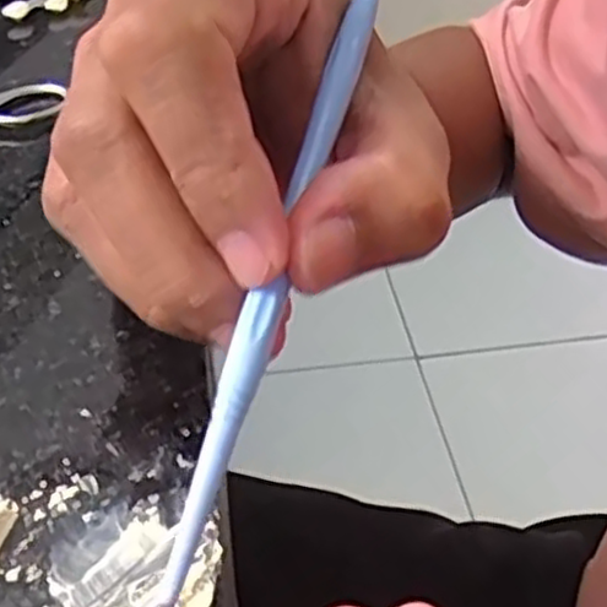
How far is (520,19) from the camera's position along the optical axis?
15.92 inches

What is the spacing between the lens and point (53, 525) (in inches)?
6.11

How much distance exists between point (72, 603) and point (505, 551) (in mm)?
370

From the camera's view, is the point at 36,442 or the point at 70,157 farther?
the point at 36,442

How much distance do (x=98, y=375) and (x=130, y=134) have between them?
0.060 m

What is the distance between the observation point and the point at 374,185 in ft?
0.508

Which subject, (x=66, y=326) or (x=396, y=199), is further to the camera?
(x=66, y=326)

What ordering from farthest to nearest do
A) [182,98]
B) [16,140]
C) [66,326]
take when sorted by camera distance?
1. [16,140]
2. [66,326]
3. [182,98]

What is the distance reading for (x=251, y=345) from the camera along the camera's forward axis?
0.147 m

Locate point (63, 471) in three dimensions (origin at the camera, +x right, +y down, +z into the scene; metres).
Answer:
(-0.045, 0.032, 0.164)

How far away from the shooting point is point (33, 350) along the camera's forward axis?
0.624ft

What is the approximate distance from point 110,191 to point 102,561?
0.063 metres

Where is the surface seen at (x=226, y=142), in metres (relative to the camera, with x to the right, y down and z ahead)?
(-0.013, -0.026, 0.140)

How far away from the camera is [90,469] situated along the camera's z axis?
0.541ft

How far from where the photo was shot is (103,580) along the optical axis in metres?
0.147

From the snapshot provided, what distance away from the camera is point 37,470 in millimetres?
165

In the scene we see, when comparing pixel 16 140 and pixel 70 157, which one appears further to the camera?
pixel 16 140

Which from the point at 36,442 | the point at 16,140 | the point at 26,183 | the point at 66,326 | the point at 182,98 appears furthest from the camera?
the point at 16,140

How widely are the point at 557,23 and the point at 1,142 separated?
0.228 m

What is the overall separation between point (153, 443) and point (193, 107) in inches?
2.65

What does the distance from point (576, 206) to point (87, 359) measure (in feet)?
0.876

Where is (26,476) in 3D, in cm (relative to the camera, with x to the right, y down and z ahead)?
(-5.2, 3.2, 16.4)

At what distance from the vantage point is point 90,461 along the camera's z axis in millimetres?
166
